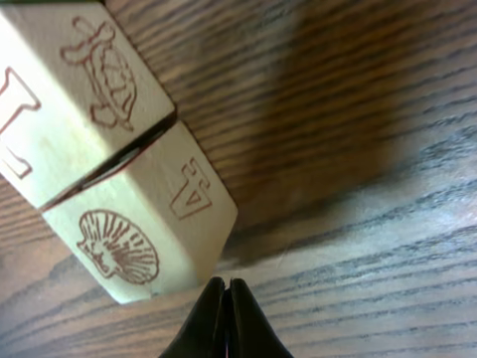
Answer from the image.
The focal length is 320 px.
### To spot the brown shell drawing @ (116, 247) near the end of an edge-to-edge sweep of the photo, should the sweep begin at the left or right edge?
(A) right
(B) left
(A) right

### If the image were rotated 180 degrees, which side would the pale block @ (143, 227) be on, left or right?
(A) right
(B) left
(A) right

